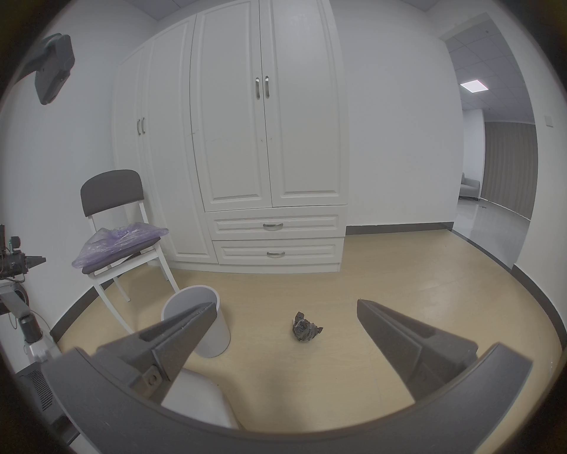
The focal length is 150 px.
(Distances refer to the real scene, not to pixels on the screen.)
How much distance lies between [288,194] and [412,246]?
4.076 feet

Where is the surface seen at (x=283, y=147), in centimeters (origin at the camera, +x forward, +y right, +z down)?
(67.7, 0.0, -37.9)

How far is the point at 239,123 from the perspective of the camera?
637 mm

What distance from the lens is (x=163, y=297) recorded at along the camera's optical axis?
76.3cm

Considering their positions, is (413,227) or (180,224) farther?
(413,227)

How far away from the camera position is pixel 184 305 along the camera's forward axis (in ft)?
1.730

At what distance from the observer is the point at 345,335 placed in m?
0.543

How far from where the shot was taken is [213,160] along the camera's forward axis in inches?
28.08

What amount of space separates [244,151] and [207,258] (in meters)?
0.718

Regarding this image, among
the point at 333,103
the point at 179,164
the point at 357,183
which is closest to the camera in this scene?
the point at 333,103

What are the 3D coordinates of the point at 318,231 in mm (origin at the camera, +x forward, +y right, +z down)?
(825, 194, 20)

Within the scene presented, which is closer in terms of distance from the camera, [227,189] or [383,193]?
[227,189]

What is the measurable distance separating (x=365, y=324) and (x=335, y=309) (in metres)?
0.731

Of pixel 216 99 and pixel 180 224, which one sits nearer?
pixel 216 99

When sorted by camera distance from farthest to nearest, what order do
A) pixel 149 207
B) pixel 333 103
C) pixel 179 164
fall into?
1. pixel 149 207
2. pixel 179 164
3. pixel 333 103

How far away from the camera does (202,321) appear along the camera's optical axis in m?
0.068

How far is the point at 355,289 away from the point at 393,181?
1068mm

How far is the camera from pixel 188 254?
3.168ft

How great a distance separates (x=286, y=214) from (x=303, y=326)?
0.529 meters

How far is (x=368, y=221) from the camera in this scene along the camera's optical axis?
1.369 meters

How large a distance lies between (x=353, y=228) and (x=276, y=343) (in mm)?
1219

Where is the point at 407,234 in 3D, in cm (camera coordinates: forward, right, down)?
(134.1, 130.7, 6.7)

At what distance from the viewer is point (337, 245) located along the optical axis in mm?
857
